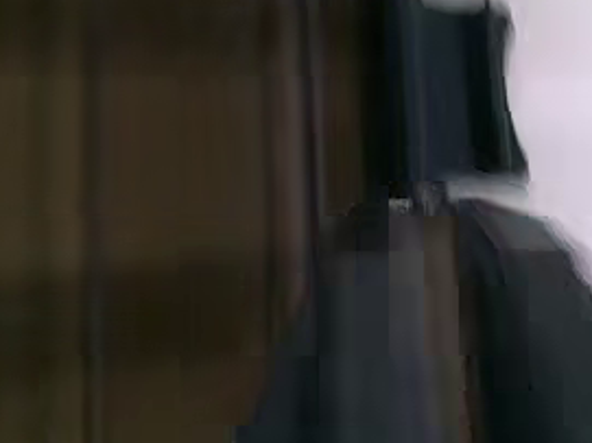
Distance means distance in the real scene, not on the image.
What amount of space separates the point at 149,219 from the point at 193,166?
11 millimetres

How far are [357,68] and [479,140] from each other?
0.078 ft

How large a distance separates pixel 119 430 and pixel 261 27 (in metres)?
0.065

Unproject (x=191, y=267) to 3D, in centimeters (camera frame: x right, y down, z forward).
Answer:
(-1.5, 0.7, 12.6)

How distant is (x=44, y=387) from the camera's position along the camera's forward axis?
0.116m

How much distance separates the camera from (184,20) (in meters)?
0.134

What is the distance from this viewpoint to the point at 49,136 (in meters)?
0.122

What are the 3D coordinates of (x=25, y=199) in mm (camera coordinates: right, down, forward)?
(-37, -3, 119)

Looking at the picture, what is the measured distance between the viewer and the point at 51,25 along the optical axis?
0.124 m

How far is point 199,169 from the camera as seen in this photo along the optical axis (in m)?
0.130

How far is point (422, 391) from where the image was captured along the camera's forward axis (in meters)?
0.065

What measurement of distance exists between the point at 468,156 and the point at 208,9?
0.158 feet

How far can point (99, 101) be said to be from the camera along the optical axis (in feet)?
0.413

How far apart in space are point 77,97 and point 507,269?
73 millimetres

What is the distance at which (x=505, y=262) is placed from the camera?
0.254 feet

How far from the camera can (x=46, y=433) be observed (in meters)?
0.115

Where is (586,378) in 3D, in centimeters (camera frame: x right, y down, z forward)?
(2.3, 1.2, 6.7)
